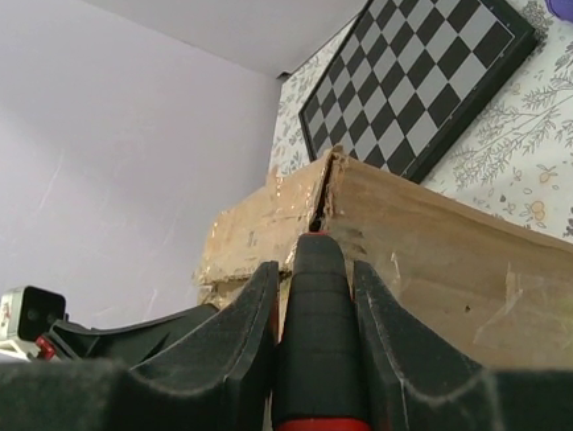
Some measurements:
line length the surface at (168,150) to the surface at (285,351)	82 cm
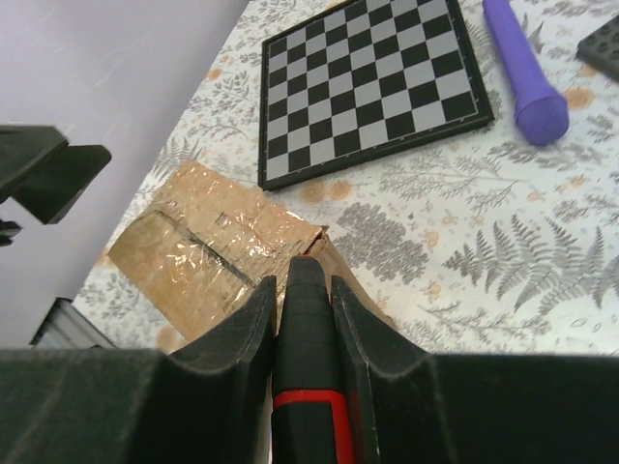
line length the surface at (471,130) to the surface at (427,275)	18 cm
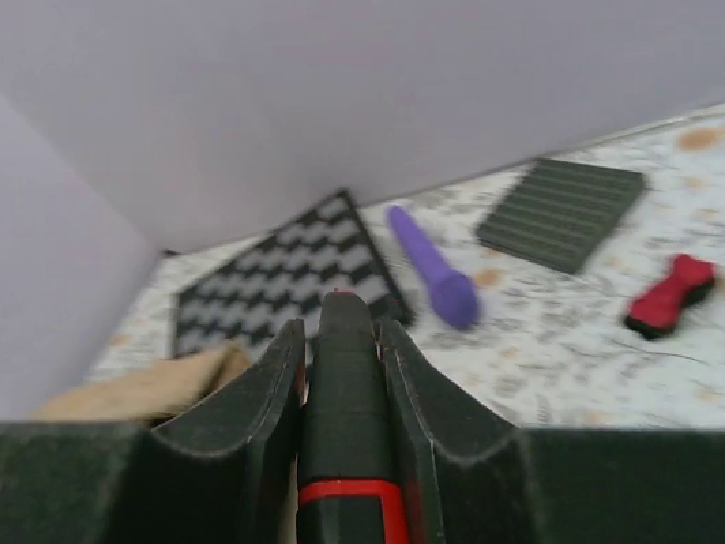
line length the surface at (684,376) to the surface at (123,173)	85 cm
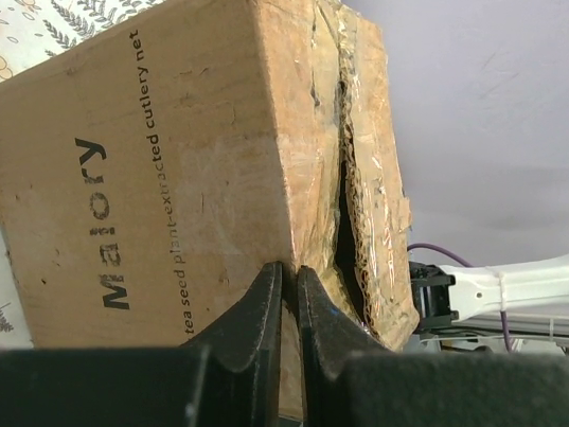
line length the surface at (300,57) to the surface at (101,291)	15 cm
